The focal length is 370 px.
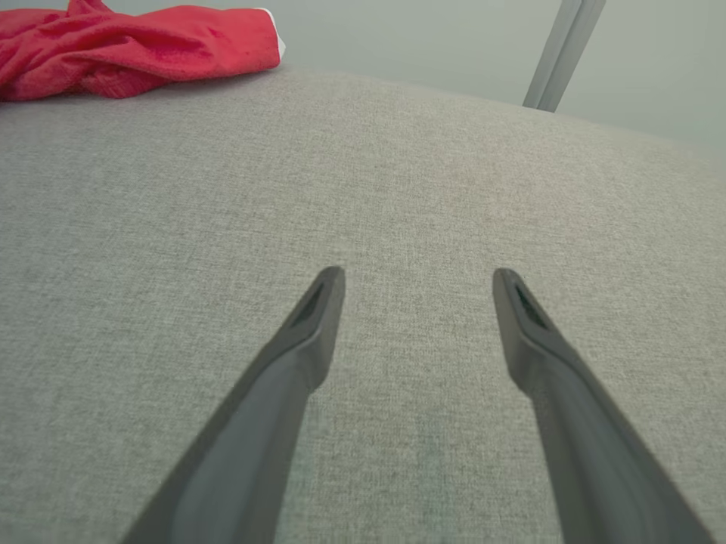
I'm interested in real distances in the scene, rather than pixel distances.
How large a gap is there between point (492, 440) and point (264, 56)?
35.1cm

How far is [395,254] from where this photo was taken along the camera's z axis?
19.7 centimetres

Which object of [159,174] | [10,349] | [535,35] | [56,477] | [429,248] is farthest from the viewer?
[535,35]

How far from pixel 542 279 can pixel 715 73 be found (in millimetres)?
777

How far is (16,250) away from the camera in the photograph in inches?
7.08

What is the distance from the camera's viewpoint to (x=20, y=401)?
140 millimetres

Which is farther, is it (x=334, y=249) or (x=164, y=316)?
(x=334, y=249)

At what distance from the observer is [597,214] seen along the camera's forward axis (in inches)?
9.41

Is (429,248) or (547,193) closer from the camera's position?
(429,248)

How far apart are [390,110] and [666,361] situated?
27.3 cm

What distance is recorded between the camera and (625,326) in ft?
0.588

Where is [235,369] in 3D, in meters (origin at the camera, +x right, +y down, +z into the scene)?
(-0.050, 0.039, 0.154)

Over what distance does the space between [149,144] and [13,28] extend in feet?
0.624

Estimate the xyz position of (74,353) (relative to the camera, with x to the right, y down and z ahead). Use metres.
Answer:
(-0.112, 0.032, 0.152)

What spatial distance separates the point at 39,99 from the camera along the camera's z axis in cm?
27.6

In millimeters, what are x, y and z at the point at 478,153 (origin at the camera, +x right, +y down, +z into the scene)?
(92, -95, 281)

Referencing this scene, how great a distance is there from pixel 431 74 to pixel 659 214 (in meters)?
0.527

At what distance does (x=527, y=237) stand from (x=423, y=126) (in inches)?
5.66

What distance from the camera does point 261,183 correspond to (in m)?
0.224

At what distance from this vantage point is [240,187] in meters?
0.221

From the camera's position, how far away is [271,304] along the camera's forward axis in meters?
0.172

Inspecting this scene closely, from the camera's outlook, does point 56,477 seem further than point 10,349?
No

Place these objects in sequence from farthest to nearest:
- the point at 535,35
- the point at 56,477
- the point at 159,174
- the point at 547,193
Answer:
the point at 535,35
the point at 547,193
the point at 159,174
the point at 56,477
